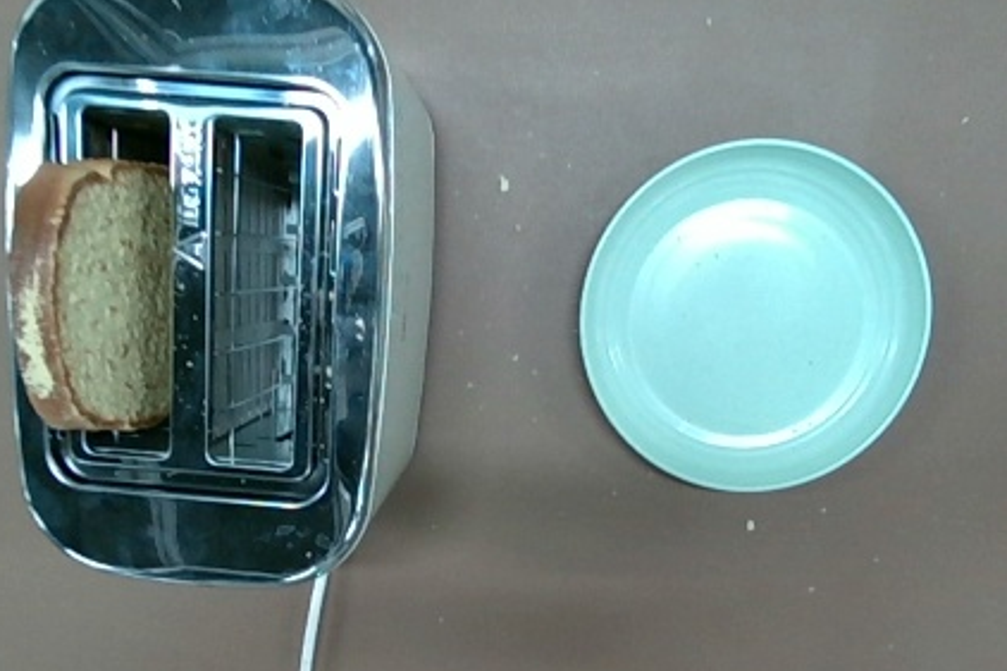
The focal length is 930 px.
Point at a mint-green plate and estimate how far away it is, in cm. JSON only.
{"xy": [757, 311], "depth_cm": 53.9}
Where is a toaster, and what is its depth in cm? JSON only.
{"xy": [206, 25], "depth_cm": 34.6}
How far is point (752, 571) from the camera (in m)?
0.58
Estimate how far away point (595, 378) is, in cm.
53.4
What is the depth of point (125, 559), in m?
0.39
